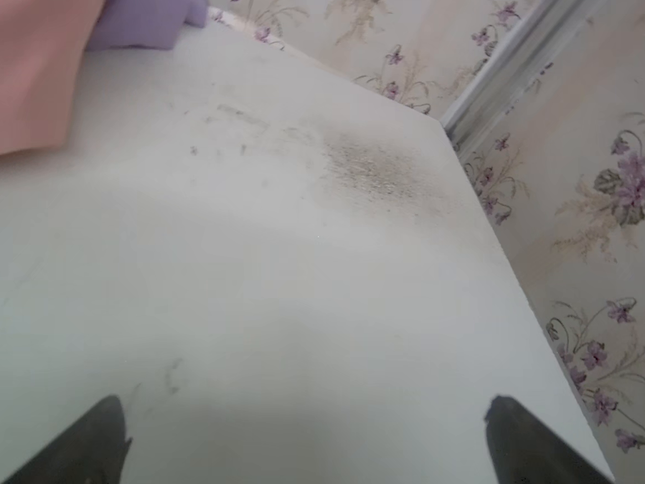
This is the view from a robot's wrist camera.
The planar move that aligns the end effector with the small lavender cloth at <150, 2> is 0.118 m to the left and 0.087 m up.
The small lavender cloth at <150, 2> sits 0.299 m from the camera.
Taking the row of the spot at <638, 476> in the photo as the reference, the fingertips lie above it.
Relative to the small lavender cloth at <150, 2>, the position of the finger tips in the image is lower.
